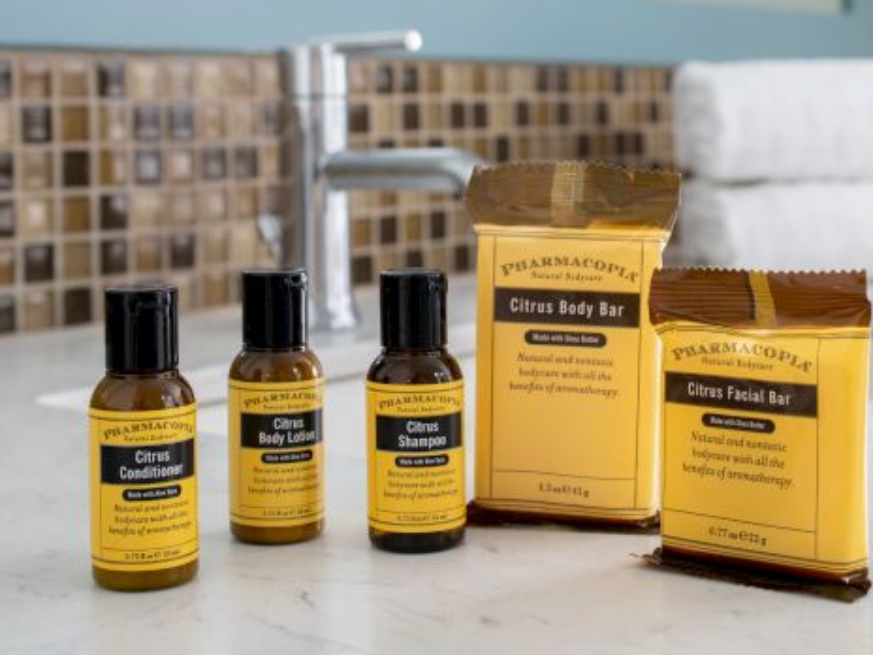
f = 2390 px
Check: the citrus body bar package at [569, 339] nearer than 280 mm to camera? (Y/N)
N
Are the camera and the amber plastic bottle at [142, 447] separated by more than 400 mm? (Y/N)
Y
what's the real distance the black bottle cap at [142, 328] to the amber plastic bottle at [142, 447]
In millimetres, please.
30 mm
